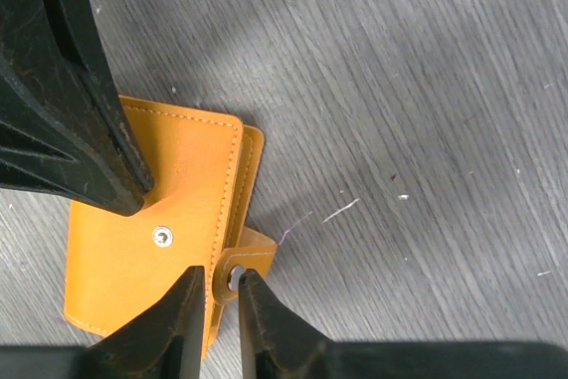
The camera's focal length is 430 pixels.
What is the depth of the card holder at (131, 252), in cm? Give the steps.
Physical span ≈ 8.9 cm
Edge pixels: (69, 208), (276, 245)
Apparent span = sqrt((276 - 69)^2 + (245 - 208)^2) = 210 px
Depth = focal length * physical span / apparent span = 430 * 8.9 / 210 = 18.2 cm
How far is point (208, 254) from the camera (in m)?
0.169
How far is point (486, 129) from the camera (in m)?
0.159
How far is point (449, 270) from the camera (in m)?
0.176
